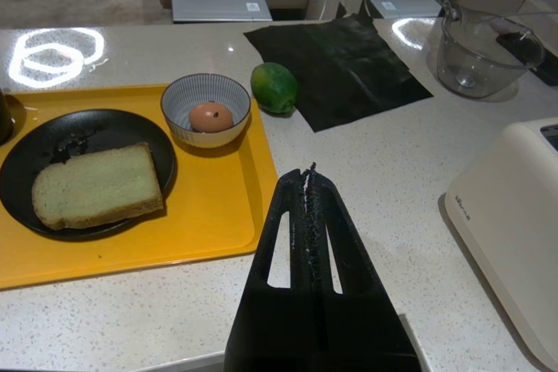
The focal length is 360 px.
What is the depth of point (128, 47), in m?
0.613
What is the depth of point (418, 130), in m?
0.569
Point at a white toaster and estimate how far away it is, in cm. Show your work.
Pixel: (540, 234)
Endpoints: (533, 120), (533, 355)
Apparent span = 355 - 120 = 235 px
Physical span ≈ 23.7 cm
Depth = focal length · physical span / apparent span = 360 · 23.7 / 235 = 36.3 cm
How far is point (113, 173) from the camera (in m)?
0.418
